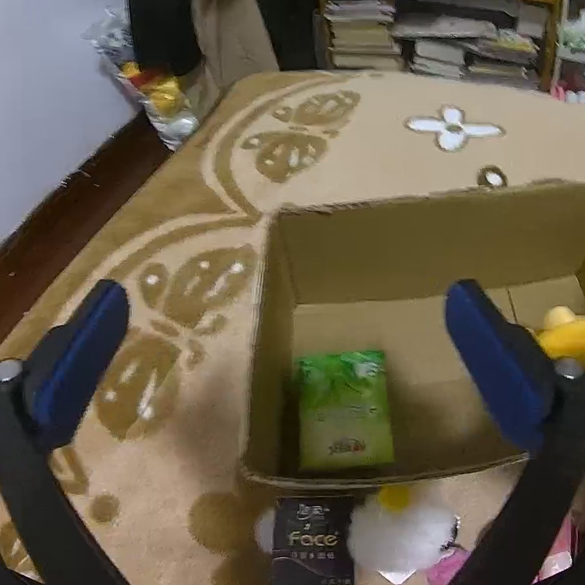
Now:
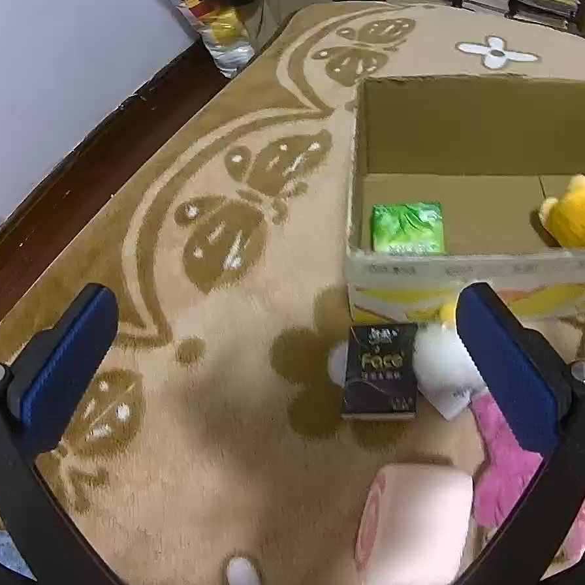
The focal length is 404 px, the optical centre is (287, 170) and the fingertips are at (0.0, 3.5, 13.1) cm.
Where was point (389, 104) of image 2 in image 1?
[313, 237]
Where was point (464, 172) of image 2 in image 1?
[415, 296]
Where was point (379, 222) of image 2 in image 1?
[306, 381]
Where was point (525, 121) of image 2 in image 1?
[489, 240]
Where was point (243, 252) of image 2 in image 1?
[155, 401]
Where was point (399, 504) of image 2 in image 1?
out of view
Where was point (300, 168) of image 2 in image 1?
[221, 294]
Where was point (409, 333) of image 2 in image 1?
[344, 509]
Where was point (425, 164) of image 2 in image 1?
[365, 293]
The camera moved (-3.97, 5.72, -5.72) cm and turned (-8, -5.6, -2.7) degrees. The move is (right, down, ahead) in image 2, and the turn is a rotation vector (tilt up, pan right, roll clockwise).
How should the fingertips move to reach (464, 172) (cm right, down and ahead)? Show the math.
Same point in image 1: (415, 296)
Lens distortion: too large to triangulate
Depth by eye ≈ 33.7 cm
Right of the camera ≈ 15.9 cm
Down from the camera ≈ 0.2 cm
Offset = (right, down, depth) − fingertips = (15.9, 0.2, 33.7) − (0.0, 3.5, 13.1) = (15.9, -3.3, 20.6) cm
Between the fingers? no
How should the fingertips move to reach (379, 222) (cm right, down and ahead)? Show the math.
Same point in image 1: (306, 381)
Lens distortion: too large to triangulate
Depth by eye ≈ 28.8 cm
Right of the camera ≈ 6.7 cm
Down from the camera ≈ 3.8 cm
Offset = (right, down, depth) − fingertips = (6.7, 3.8, 28.8) − (0.0, 3.5, 13.1) = (6.7, 0.3, 15.7) cm
Between the fingers? no
